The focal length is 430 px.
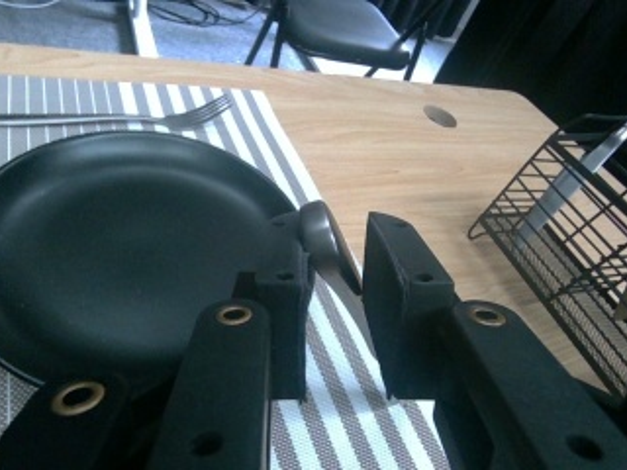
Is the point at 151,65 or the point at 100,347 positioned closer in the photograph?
the point at 100,347

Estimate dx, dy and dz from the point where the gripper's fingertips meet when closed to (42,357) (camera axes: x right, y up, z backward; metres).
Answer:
(-0.140, -0.053, -0.091)

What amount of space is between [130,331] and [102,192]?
4.29 inches

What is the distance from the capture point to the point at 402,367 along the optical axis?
8.2 centimetres

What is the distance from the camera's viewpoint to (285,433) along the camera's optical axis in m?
0.240

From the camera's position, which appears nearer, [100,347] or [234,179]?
[100,347]

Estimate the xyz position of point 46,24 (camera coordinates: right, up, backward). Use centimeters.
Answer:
(-96.4, 76.0, -148.1)

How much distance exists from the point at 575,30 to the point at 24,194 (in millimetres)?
1716

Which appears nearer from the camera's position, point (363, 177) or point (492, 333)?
point (492, 333)

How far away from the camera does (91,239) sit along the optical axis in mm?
269

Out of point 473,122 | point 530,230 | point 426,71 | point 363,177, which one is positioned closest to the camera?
point 530,230

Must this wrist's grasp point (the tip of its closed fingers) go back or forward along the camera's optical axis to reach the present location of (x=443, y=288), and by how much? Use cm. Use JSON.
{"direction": "back", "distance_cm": 3.7}

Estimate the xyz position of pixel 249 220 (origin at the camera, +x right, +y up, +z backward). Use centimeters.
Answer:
(-4.9, 1.1, -32.3)

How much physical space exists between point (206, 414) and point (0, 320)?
218 millimetres

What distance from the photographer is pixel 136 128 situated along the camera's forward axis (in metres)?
0.366

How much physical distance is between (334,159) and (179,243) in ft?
0.653

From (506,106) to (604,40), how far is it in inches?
40.07

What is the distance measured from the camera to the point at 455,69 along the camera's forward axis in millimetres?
1583

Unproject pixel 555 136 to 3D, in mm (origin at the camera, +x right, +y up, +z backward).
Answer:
(185, 76, -332)

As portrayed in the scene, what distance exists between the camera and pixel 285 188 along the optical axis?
37.8cm

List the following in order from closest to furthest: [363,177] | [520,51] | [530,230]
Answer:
[530,230] → [363,177] → [520,51]

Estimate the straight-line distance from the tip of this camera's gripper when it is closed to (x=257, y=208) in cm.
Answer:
22.2

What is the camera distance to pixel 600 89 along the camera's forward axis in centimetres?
138.9

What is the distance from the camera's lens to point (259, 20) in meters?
2.050

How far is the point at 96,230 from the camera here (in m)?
0.275

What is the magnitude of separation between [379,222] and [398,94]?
0.524m

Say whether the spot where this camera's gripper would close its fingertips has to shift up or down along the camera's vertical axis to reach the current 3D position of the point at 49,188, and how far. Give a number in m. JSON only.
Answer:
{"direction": "up", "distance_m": 0.038}
